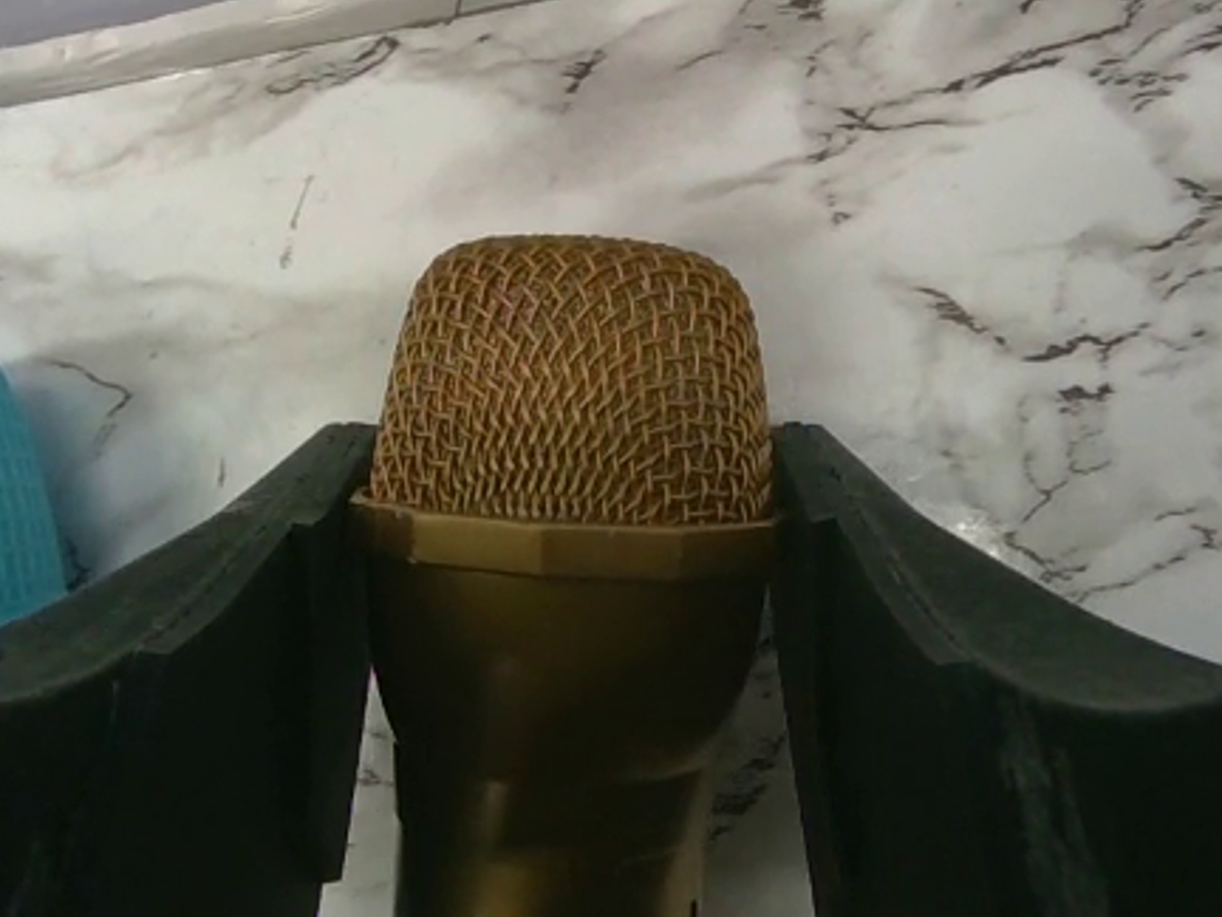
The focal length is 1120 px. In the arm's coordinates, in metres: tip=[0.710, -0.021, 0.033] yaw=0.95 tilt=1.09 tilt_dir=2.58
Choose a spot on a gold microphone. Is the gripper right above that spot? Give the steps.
Gold microphone: pixel (567, 505)
Going straight down, the gripper lands at: (581, 453)
Gap right in the image ≈ 0.004 m
Gap up in the image ≈ -0.008 m
Image right, in the arm's axes = (cos(yaw), sin(yaw)) = (cos(0.95), sin(0.95)) = (0.582, 0.813)
Image up, in the arm's axes = (-sin(yaw), cos(yaw)) = (-0.813, 0.582)
Move = gap right × image right + gap up × image up = 0.004 × (0.582, 0.813) + (-0.008) × (-0.813, 0.582) = (0.009, -0.001) m
Goal = tip + move = (0.710, -0.021) + (0.009, -0.001) = (0.719, -0.022) m
Distance to move = √(0.009² + (-0.001)²) = 0.009 m
Lined up (within 0.02 m)? 0.009 < 0.02, so yes
